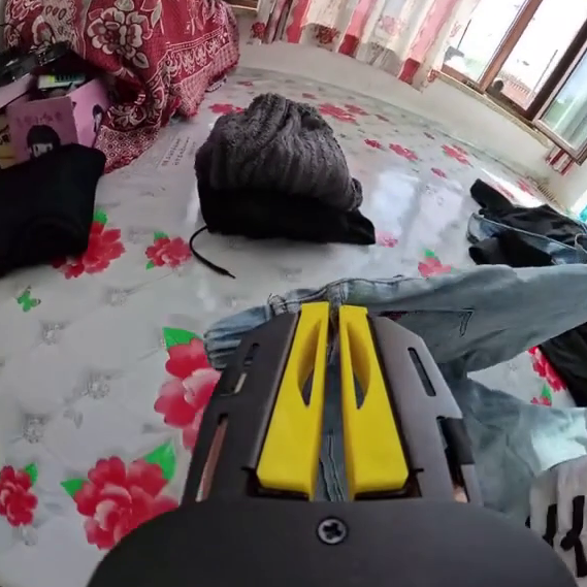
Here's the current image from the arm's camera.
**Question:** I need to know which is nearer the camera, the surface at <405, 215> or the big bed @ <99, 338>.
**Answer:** The closer one is the big bed @ <99, 338>.

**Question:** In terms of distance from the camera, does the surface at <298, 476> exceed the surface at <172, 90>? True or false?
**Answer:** false

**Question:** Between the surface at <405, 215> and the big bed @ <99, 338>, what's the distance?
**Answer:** 72.3 centimeters or so.

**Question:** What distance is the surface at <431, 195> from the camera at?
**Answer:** About 85.3 centimeters.

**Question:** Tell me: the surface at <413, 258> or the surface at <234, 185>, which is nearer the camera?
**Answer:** The surface at <234, 185> is closest.

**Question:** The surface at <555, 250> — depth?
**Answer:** Around 65.1 centimeters.

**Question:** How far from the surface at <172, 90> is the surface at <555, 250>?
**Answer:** I'd say 121.3 centimeters.

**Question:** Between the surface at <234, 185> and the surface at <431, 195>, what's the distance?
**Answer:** Best guess: 69.6 centimeters.

